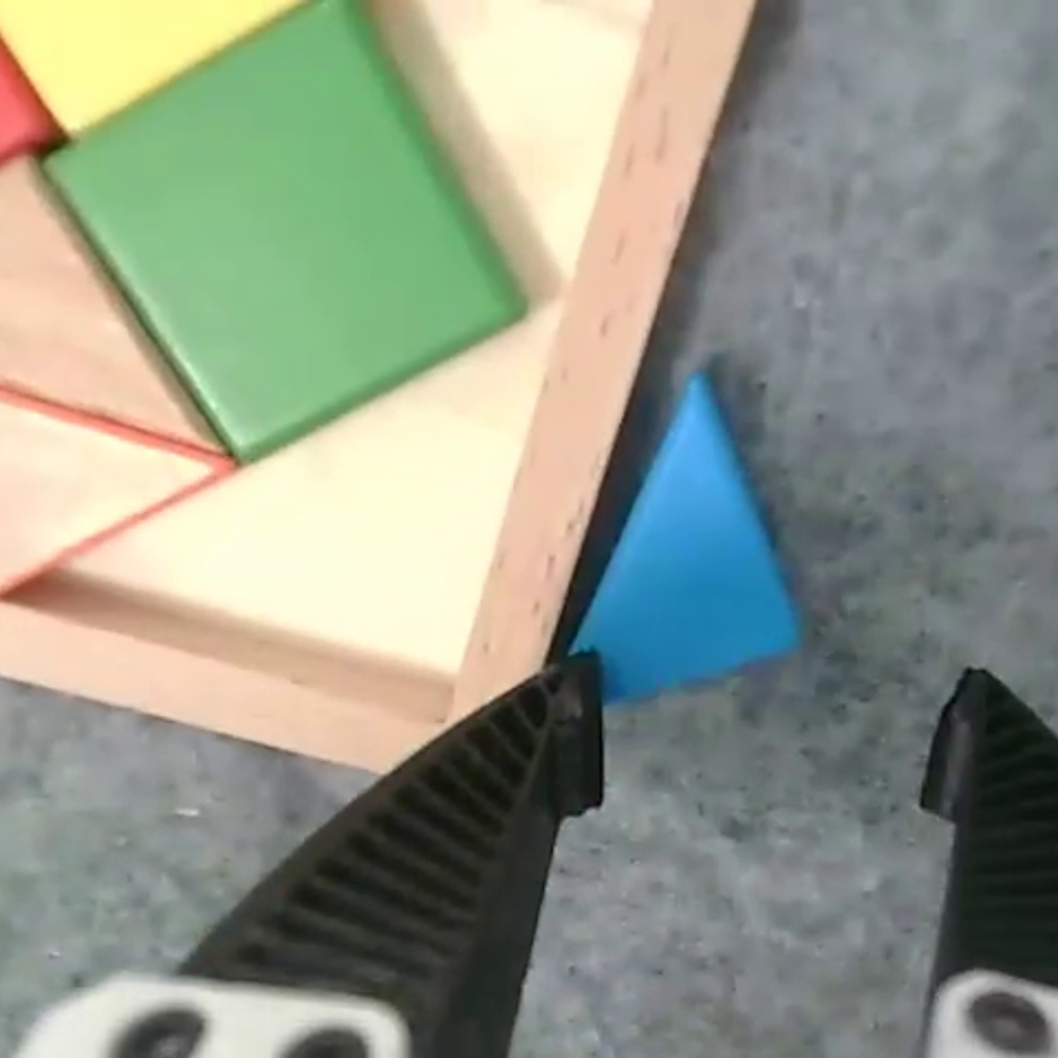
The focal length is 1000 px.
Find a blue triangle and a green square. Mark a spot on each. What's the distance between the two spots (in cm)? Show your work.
Blue triangle: at (693, 605), depth ≈ 11.8 cm
Green square: at (276, 210), depth ≈ 10.1 cm
Offset across the image ≈ 6.0 cm
Depth offset = 11.8 - 10.1 = 1.7 cm
Distance = sqrt(offset across the image^2 + depth offset^2) = sqrt(6.0^2 + 1.7^2) = 6.2 cm
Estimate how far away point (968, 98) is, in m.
0.108
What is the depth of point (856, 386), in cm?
11.8
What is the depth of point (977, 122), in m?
0.109
